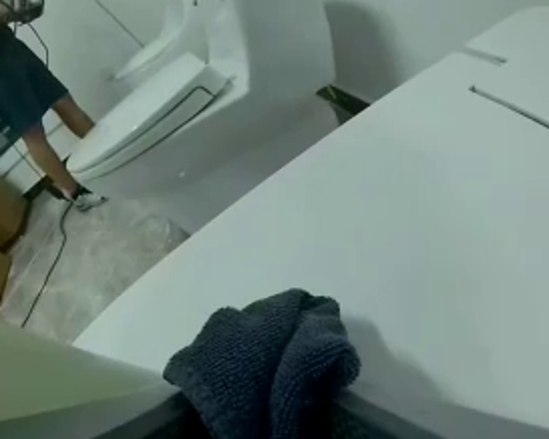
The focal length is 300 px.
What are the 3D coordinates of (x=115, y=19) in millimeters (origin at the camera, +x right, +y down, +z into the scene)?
(-1122, -1432, 1781)

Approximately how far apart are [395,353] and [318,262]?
63 mm

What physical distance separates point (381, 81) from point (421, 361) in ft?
2.789

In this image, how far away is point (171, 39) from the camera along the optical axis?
1.336 m

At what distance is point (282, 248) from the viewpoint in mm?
181

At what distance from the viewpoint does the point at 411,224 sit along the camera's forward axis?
151mm

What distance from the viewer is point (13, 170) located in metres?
2.057

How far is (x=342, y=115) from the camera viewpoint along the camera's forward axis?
1.069 m

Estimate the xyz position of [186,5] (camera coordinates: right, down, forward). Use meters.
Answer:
(-0.427, -1.051, 1.273)

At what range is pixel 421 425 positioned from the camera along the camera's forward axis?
6.3 cm

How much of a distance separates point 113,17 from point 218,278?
242.4 centimetres

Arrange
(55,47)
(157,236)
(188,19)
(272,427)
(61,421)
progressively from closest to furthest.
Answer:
(61,421) → (272,427) → (157,236) → (188,19) → (55,47)

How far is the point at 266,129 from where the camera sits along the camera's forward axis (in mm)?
723

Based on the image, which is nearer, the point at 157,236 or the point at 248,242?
the point at 248,242

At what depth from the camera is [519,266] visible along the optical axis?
11.2 cm

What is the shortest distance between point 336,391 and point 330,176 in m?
0.142

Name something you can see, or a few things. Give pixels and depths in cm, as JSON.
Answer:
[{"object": "dark blue cloth", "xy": [270, 403], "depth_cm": 8.3}]

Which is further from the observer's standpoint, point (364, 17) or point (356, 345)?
point (364, 17)
